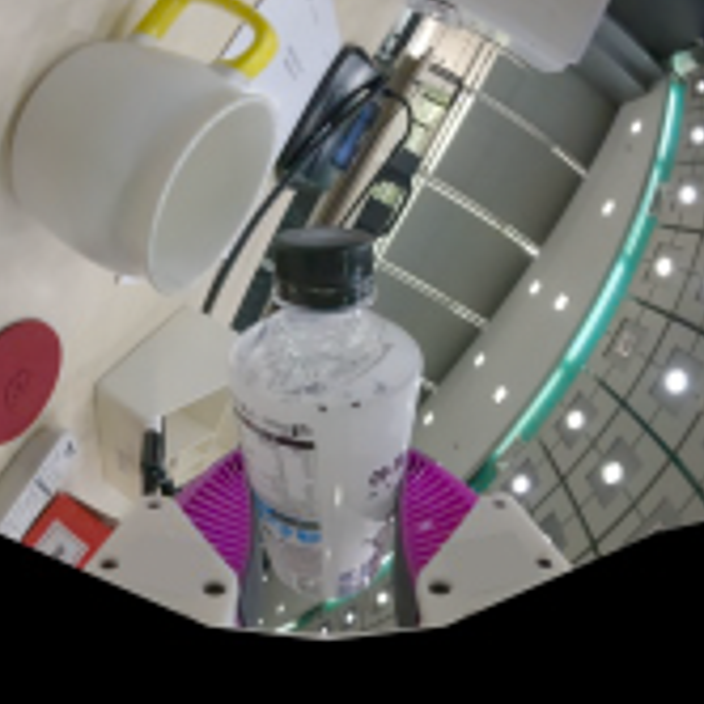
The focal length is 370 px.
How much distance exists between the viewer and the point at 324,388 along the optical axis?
91mm

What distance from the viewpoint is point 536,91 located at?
11.803 ft

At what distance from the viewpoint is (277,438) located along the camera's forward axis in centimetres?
9.4

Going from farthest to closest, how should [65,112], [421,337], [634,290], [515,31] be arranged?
[421,337] > [634,290] > [515,31] > [65,112]

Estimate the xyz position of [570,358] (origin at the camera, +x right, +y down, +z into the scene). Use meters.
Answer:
(2.126, 0.128, 3.156)

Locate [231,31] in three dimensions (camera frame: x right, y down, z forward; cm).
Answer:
(-7.2, -19.4, 15.3)

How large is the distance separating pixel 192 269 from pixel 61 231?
0.06 meters

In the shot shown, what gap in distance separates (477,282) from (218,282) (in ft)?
17.18

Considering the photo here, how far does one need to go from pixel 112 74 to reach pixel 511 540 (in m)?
0.18

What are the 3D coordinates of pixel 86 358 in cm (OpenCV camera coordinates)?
(-19.6, 1.2, 22.5)

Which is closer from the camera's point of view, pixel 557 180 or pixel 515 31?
pixel 515 31

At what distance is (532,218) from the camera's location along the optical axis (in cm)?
454.4

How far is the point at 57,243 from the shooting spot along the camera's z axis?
13.9 centimetres

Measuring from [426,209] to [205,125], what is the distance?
5.18 metres

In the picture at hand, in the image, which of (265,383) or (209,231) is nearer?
(265,383)

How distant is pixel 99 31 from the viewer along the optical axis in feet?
0.25

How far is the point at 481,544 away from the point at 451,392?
5.59m

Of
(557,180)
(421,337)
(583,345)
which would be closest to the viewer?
(583,345)

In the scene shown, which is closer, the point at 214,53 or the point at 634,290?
the point at 214,53

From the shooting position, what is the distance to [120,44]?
7.4cm

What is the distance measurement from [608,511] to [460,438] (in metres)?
2.70

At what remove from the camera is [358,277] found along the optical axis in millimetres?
93

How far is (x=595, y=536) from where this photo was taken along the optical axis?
171.3 centimetres
